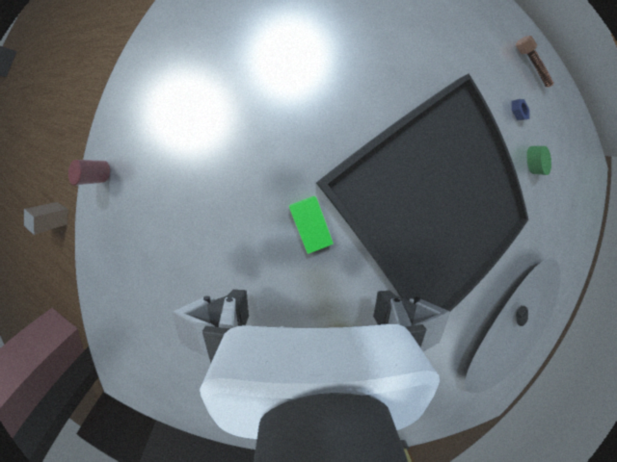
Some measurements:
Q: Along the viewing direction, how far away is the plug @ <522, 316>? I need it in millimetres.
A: That's 211 millimetres.
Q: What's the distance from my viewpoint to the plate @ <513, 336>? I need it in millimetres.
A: Depth: 243 millimetres.
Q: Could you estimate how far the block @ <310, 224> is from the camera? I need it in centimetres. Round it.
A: Approximately 16 centimetres.
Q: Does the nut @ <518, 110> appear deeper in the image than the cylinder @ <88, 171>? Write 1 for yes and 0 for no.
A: 1
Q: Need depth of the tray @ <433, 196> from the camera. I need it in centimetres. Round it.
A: It's roughly 17 centimetres from the lens.
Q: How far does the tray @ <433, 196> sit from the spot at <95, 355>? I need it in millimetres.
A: Around 468 millimetres, point to point.
